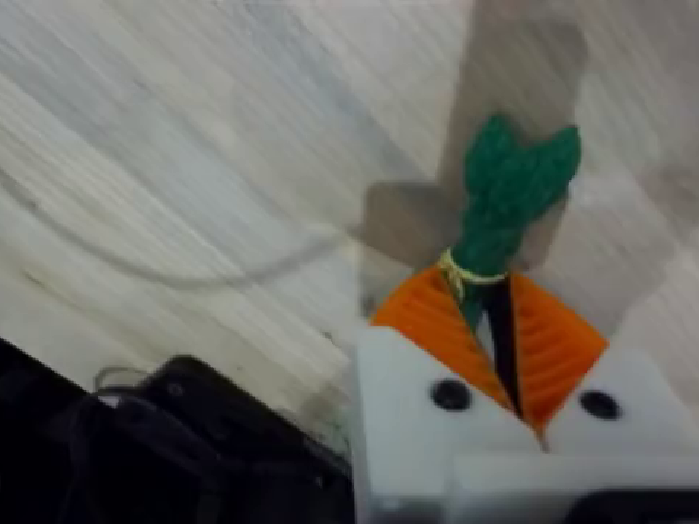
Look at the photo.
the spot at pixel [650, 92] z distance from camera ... 17 cm
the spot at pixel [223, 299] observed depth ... 24 cm
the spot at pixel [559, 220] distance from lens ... 20 cm
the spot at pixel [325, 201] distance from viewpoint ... 20 cm
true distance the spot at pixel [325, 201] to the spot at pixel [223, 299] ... 7 cm
